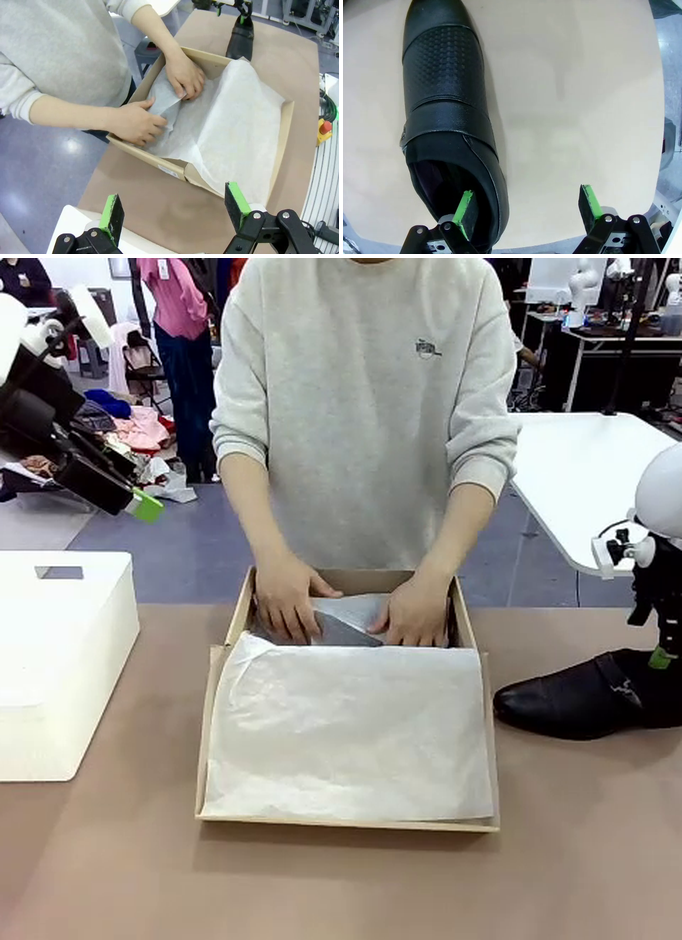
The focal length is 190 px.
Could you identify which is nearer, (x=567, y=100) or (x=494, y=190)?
(x=494, y=190)

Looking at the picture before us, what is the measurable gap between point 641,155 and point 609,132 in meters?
0.070

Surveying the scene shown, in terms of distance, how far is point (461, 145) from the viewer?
0.118 metres

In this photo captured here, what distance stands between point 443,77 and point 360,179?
0.840 feet

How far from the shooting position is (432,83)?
0.130 metres

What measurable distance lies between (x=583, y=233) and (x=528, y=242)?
0.088 metres

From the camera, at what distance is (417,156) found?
112 millimetres

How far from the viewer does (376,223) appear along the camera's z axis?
26.4 centimetres

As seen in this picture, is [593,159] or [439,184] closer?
[439,184]

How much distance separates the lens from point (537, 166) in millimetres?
225

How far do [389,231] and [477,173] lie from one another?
295mm

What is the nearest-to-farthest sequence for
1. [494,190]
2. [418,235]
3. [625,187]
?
[418,235] < [494,190] < [625,187]

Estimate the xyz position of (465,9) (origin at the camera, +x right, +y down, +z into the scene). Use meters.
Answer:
(-0.046, -0.119, 0.157)

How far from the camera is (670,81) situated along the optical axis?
102.1 centimetres

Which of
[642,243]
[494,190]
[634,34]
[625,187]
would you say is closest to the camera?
[642,243]

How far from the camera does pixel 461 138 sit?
0.120m

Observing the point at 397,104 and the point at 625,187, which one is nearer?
the point at 397,104

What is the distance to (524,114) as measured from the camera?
0.686 feet

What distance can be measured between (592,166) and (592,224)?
0.468 feet

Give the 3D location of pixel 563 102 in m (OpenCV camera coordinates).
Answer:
(0.056, -0.032, 0.205)

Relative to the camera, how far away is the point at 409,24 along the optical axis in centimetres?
14.7

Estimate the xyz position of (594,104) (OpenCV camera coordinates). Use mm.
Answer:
(96, -31, 206)

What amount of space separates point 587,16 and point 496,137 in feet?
0.579
